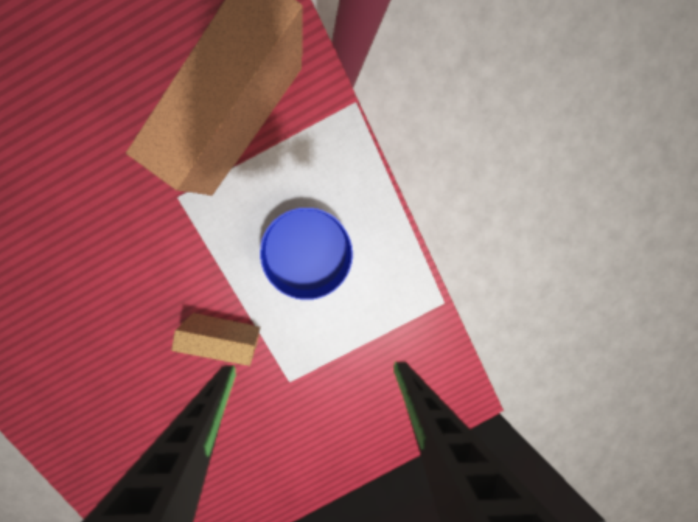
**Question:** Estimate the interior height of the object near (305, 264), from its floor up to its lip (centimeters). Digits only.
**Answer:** 5

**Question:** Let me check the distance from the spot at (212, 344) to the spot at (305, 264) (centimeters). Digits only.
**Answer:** 18

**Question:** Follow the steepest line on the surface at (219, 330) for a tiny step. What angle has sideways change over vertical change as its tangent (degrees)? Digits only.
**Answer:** 0

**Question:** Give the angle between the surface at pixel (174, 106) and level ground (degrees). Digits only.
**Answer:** 0

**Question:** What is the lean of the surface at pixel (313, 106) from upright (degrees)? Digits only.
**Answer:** 90

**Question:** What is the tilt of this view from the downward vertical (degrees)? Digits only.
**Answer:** 13

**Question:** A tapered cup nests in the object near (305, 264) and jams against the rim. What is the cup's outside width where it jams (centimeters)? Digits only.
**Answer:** 13

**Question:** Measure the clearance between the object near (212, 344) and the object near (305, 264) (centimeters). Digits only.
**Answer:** 8

